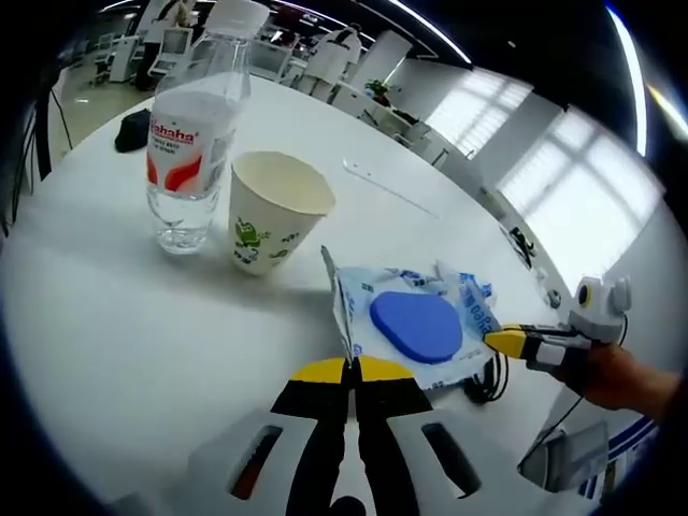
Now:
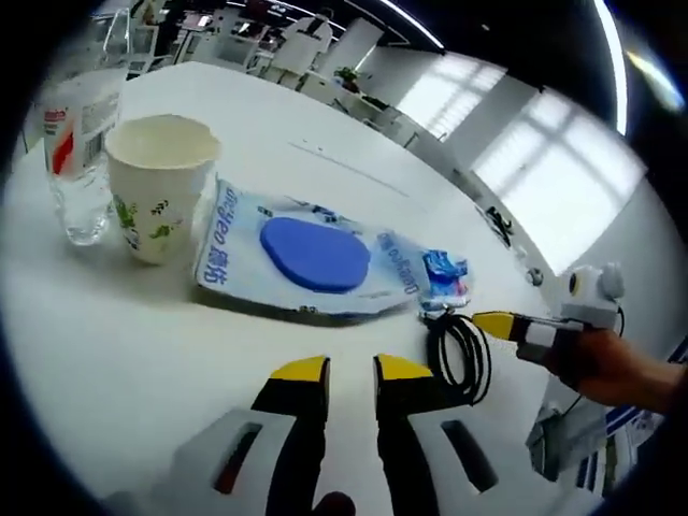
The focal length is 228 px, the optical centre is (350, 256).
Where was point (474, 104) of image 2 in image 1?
[501, 122]
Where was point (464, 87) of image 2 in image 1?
[492, 104]
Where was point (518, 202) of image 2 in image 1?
[542, 224]
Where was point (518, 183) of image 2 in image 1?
[543, 203]
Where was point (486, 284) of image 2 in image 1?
[506, 304]
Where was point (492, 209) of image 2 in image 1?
[516, 229]
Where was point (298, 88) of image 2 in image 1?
[330, 99]
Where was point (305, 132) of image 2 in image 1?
[354, 157]
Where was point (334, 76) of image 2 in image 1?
[365, 89]
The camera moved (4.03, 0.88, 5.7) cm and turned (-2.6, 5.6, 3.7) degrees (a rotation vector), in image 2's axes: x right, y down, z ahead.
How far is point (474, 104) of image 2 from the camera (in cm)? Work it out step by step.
Match in image 1: (501, 122)
Lens distortion: too large to triangulate
Depth ≈ 256.4 cm
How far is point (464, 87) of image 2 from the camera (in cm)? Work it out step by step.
Match in image 1: (492, 104)
Lens distortion: too large to triangulate
Depth ≈ 271.2 cm
